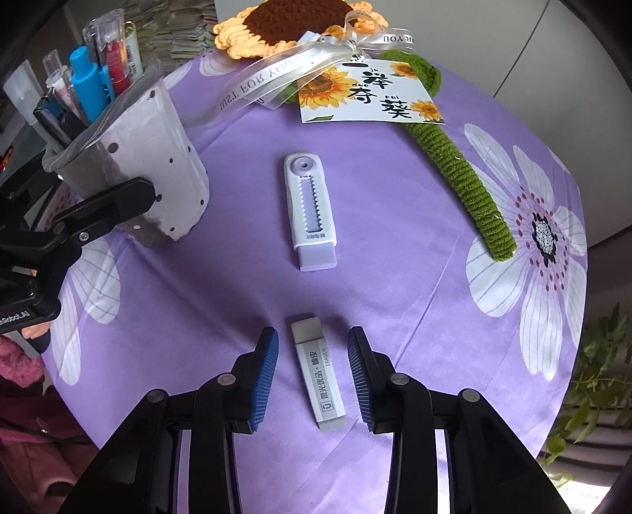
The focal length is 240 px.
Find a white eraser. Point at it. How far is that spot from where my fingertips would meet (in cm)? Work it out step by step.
Where the fingertips would meet: pixel (316, 337), depth: about 12.9 cm
White eraser: pixel (316, 366), depth: about 11.8 cm
Forward = object depth - fingertip depth = 11.8 - 12.9 = -1.1 cm
Right of the fingertips: about 0.0 cm
Down from the fingertips: about 1.3 cm
Distance = sqrt(forward^2 + right^2 + down^2) = sqrt((-1.1)^2 + 0.0^2 + 1.3^2) = 1.7 cm
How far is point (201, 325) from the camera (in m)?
0.130
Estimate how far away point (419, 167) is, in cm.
16.5
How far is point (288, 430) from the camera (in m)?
0.116
